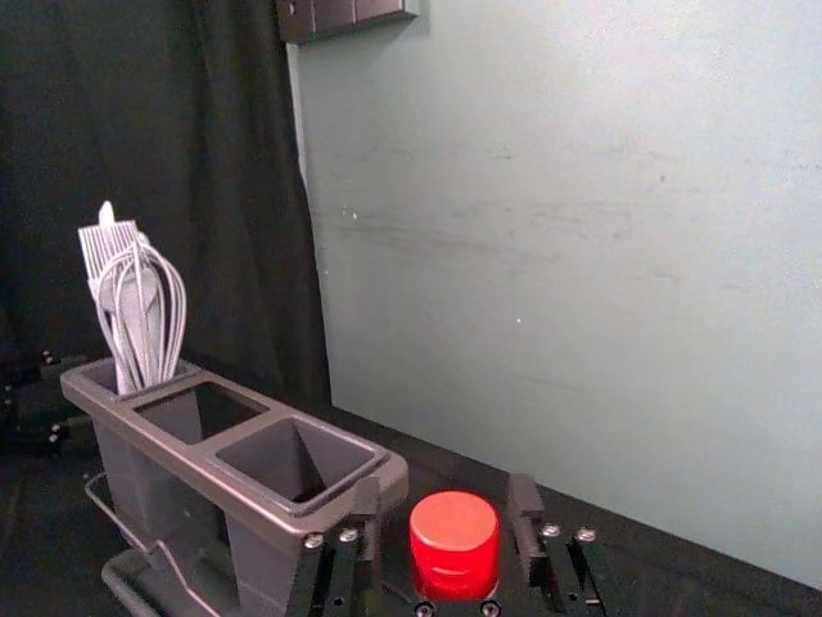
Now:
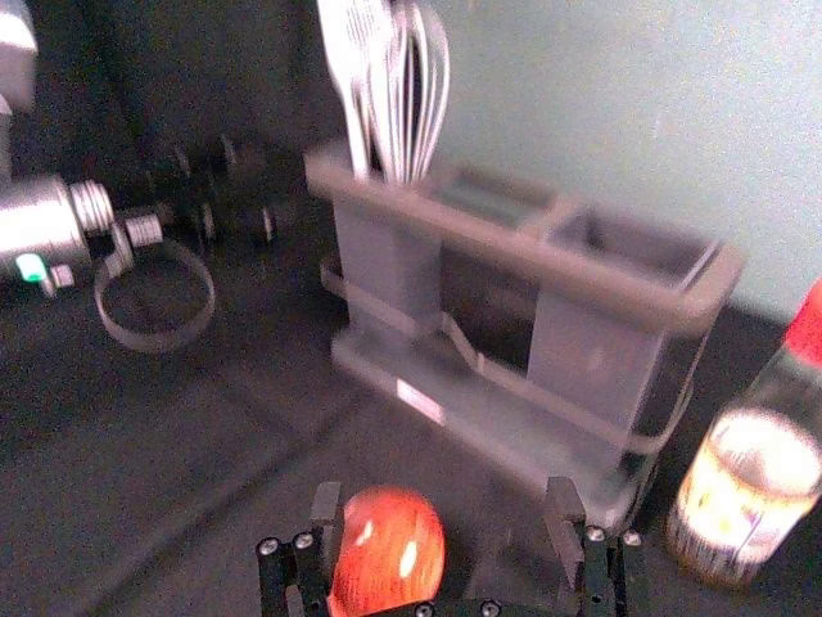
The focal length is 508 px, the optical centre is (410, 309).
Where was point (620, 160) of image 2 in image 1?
[493, 351]
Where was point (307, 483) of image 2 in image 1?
out of view
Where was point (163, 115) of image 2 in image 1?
[52, 316]
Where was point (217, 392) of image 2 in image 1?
out of view
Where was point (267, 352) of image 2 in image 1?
[32, 581]
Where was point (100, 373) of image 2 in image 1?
out of view
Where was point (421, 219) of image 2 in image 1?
[124, 434]
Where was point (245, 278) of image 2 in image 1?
[58, 487]
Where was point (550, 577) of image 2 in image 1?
out of view
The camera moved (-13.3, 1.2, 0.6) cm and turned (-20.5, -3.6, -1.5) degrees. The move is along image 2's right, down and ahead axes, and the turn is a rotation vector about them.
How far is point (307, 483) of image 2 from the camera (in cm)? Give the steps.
Match in image 1: out of view, so can't triangulate
Estimated depth: about 32.0 cm
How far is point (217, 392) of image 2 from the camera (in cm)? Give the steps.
Match in image 1: out of view, so can't triangulate
Estimated depth: about 38.4 cm
